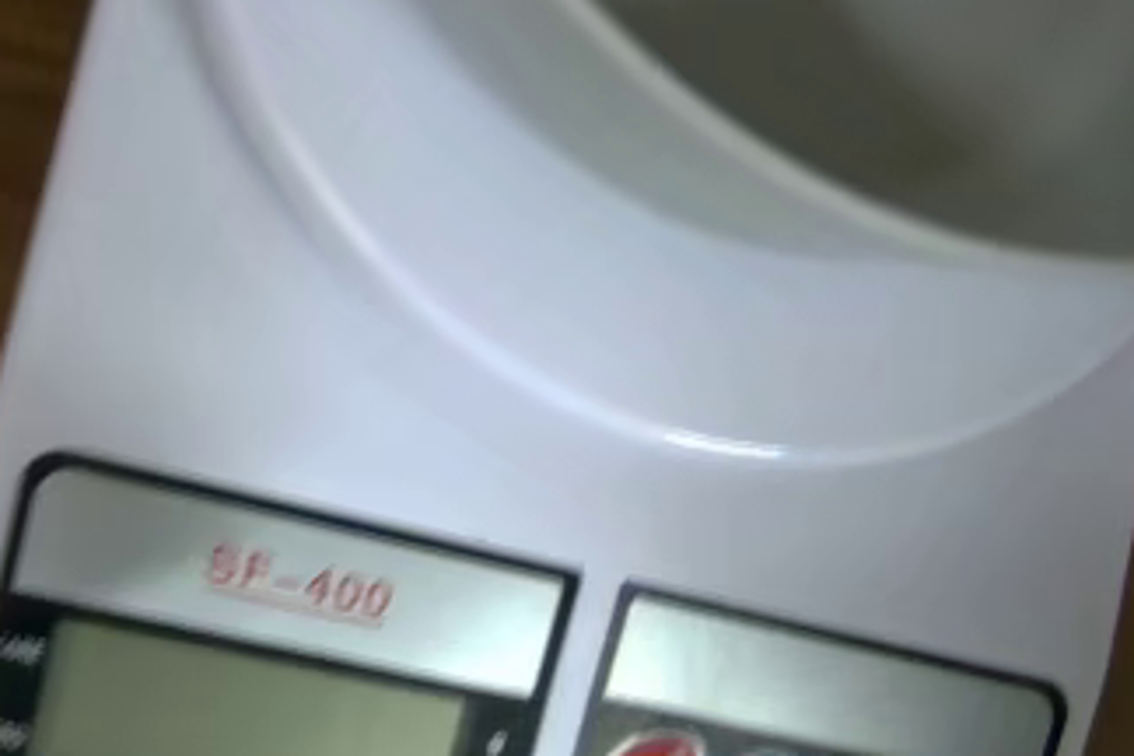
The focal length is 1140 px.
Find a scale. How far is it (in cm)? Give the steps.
Pixel: (526, 509)
Endpoints: (1, 365), (1113, 622)
Apparent size = √((1113 - 1)² + (622 - 365)²) = 1141 px
True size ≈ 15.2 cm
Depth = focal length × true size / apparent size = 1140 × 15.2 / 1141 = 15.2 cm
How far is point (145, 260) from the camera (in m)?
0.13
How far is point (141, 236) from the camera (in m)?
0.13
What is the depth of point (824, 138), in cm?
12.7
